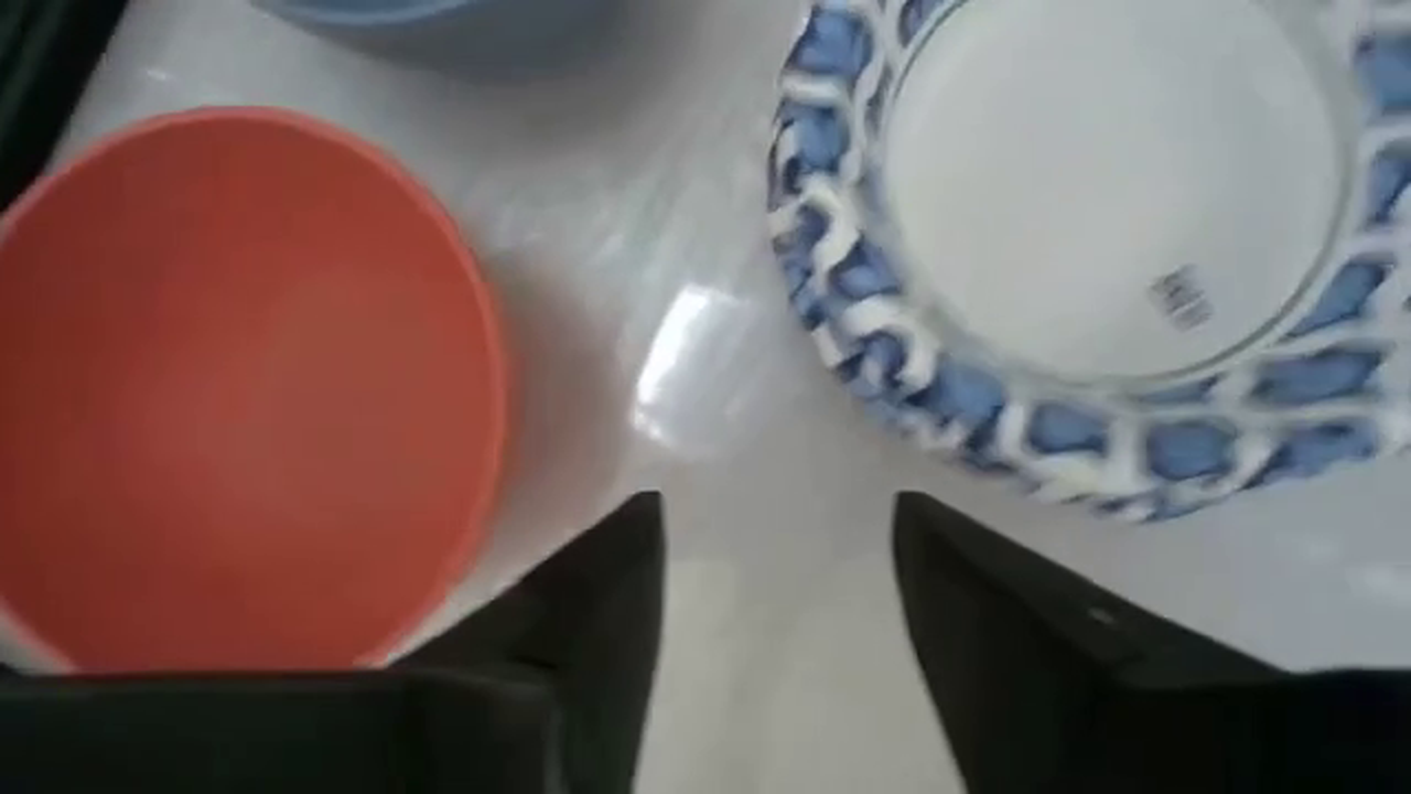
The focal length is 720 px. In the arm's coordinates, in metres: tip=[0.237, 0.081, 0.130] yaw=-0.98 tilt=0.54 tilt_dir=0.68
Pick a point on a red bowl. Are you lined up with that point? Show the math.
Red bowl: at (256, 371)
Going straight down, the gripper lands at: (765, 534)
Offset right in the picture ~ -0.165 m
Offset up in the picture ~ 0.053 m
Picture right, in the arm's axes = (cos(yaw), sin(yaw)) = (cos(-0.98), sin(-0.98)) = (0.557, -0.830)
Picture up, in the arm's axes = (-sin(yaw), cos(yaw)) = (0.830, 0.557)
Move = offset right * picture right + offset up * picture up = -0.165 * (0.557, -0.830) + 0.053 * (0.830, 0.557) = (-0.048, 0.166) m
Goal = tip + move = (0.237, 0.081) + (-0.048, 0.166) = (0.189, 0.247) m
Distance to move = sqrt((-0.048)**2 + 0.166**2) = 0.173 m
Lined up (within 0.02 m)? 0.173 >= 0.02, so no
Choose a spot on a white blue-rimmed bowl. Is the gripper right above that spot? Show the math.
White blue-rimmed bowl: at (1262, 404)
Going straight down, the gripper lands at: (765, 534)
Offset right in the picture ~ 0.136 m
Offset up in the picture ~ 0.034 m
Picture right, in the arm's axes = (cos(yaw), sin(yaw)) = (cos(-0.98), sin(-0.98)) = (0.557, -0.830)
Picture up, in the arm's axes = (-sin(yaw), cos(yaw)) = (0.830, 0.557)
Move = offset right * picture right + offset up * picture up = 0.136 * (0.557, -0.830) + 0.034 * (0.830, 0.557) = (0.104, -0.094) m
Goal = tip + move = (0.237, 0.081) + (0.104, -0.094) = (0.341, -0.013) m
Distance to move = sqrt(0.104**2 + (-0.094)**2) = 0.140 m
Lined up (within 0.02 m)? 0.140 >= 0.02, so no
